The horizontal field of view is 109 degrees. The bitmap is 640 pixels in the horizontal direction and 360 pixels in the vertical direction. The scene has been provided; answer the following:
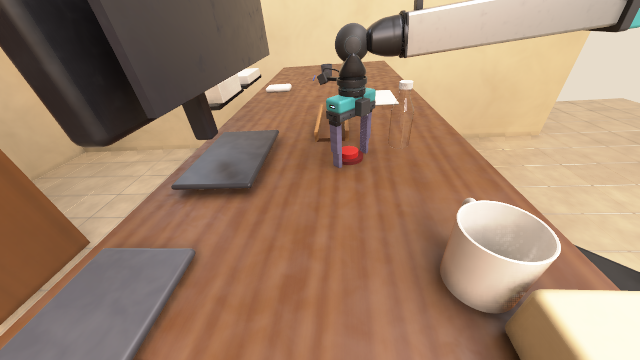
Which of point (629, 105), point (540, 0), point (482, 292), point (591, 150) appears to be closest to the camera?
point (482, 292)

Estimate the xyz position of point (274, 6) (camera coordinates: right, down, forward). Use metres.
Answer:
(-0.383, -1.461, 1.949)

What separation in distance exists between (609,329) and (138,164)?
129.24 inches

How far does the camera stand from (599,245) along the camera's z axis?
132.3 centimetres

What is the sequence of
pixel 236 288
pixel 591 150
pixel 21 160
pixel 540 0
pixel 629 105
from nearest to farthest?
pixel 236 288, pixel 540 0, pixel 591 150, pixel 21 160, pixel 629 105

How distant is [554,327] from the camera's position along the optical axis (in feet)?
0.698

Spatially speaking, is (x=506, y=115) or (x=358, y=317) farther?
(x=506, y=115)

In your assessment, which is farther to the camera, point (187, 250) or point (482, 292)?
point (187, 250)

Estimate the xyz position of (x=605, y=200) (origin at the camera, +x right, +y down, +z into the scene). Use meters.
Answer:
(1.979, 0.142, 1.605)

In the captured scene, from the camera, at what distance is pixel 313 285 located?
0.350 meters

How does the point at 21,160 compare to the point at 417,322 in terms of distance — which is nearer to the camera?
the point at 417,322

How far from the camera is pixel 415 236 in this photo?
41.2 cm

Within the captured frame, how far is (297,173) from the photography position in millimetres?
608

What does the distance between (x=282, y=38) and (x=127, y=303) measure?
227.2 centimetres

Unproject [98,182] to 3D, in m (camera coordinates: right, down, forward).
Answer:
(-2.208, 0.025, 2.308)

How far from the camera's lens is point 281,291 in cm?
34.6

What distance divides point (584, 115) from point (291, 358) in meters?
4.144

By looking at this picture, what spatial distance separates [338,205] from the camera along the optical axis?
0.494 metres

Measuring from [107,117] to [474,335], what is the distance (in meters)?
0.522

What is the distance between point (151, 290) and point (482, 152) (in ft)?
8.738

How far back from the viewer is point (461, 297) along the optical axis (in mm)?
309

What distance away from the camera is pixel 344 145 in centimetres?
72.0

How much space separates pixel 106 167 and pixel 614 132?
5.386 m
